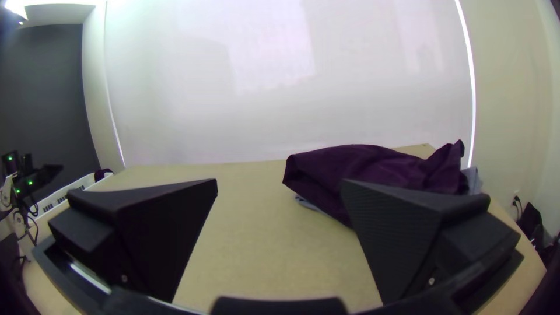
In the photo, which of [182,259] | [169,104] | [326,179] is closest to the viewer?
[182,259]

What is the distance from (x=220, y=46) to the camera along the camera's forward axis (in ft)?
2.234

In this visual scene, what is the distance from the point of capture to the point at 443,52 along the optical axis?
48.3cm

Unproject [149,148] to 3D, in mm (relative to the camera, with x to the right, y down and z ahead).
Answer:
(-700, 78, 909)

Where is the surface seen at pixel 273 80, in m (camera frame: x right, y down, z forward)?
(-0.022, -0.179, 0.663)

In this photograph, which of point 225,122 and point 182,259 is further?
point 225,122

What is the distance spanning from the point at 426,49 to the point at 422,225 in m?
0.719

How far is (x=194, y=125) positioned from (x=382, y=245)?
833mm

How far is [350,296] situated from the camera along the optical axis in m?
0.146

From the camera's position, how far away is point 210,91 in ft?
2.405

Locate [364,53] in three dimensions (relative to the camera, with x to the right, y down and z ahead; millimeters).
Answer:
(271, -256, 567)

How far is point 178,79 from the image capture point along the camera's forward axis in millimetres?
759

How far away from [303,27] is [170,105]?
2.118ft

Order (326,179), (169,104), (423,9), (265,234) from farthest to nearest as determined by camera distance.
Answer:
(169,104), (423,9), (326,179), (265,234)

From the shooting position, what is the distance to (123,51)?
0.819 metres

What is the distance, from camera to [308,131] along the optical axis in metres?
0.673

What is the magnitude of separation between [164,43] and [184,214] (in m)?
0.945

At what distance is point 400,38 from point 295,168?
1.807ft

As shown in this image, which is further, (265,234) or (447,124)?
(447,124)

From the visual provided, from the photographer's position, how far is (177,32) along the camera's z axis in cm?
71.0

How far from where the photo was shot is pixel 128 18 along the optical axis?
765mm

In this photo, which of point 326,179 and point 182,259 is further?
point 326,179

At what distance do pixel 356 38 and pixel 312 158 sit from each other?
449 millimetres
